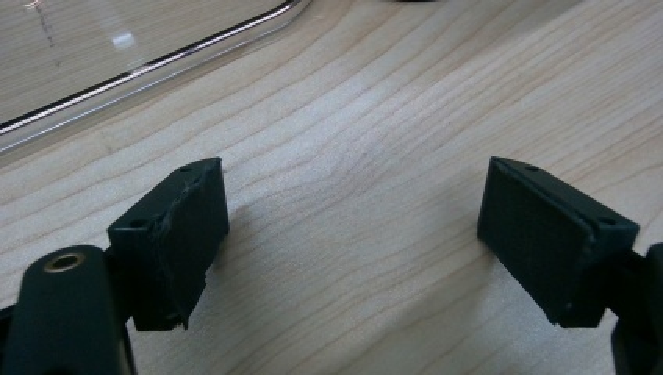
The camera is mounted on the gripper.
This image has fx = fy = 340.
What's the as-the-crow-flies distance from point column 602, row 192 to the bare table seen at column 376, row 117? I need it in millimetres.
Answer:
It comes to 77 millimetres.
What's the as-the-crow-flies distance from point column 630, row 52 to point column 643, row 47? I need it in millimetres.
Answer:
It comes to 6 millimetres.
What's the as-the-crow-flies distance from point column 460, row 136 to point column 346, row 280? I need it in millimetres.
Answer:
It comes to 63 millimetres.
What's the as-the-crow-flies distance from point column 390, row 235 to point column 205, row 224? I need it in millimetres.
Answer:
It comes to 52 millimetres.
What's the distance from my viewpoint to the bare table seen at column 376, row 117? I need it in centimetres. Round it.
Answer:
Its depth is about 12 centimetres.
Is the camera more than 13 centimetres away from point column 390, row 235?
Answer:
no
